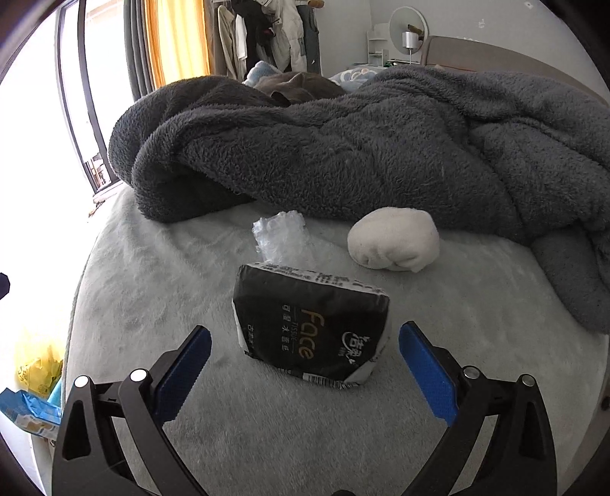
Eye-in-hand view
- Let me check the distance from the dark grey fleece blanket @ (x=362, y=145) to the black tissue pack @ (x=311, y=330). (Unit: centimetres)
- 18.7 cm.
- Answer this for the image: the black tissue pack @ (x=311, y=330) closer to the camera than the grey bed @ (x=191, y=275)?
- Yes.
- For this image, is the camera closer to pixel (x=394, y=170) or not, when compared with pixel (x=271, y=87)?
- Yes.
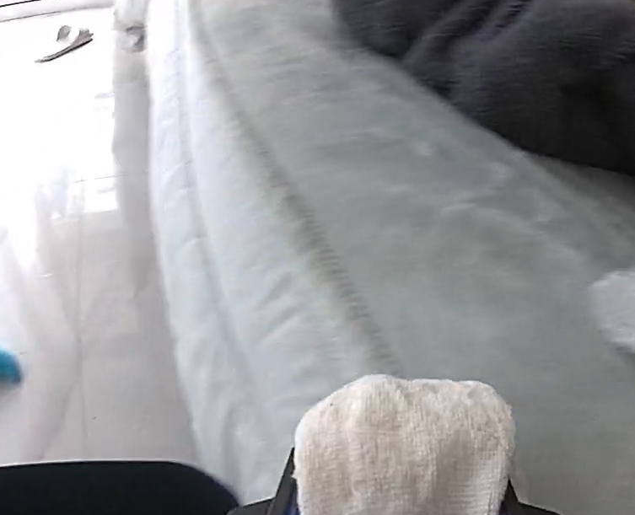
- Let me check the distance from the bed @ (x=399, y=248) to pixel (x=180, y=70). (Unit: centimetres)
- 37.2 cm.
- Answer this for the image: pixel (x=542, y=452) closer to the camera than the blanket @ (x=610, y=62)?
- Yes.
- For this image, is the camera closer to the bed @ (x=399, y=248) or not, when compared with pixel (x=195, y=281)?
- Yes.
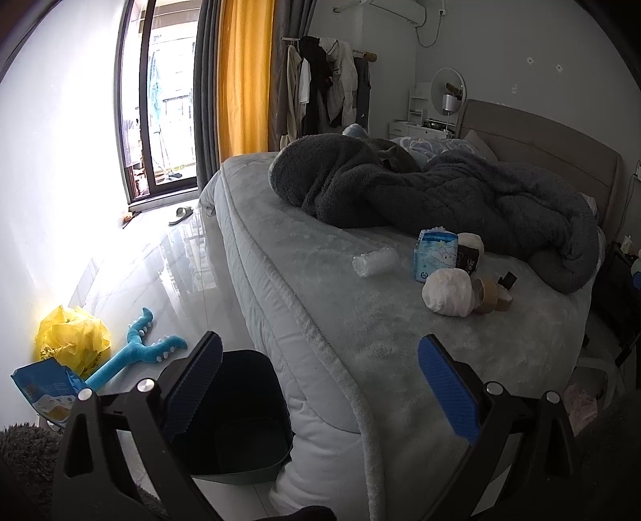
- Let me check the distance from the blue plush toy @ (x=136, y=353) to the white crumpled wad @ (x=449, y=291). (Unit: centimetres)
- 86.5 cm.
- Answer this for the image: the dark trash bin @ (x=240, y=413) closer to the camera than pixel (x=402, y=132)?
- Yes.
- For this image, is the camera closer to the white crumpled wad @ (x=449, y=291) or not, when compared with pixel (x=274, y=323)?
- Yes.
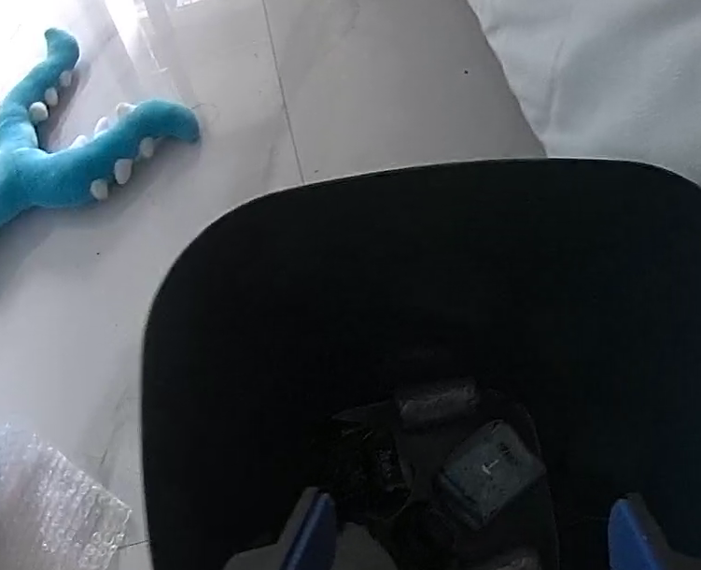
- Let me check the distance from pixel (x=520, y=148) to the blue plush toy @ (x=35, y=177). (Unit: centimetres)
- 46.8 cm.
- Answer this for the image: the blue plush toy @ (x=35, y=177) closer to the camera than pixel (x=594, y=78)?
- No.
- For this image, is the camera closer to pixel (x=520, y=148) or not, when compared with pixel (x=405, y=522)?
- No.
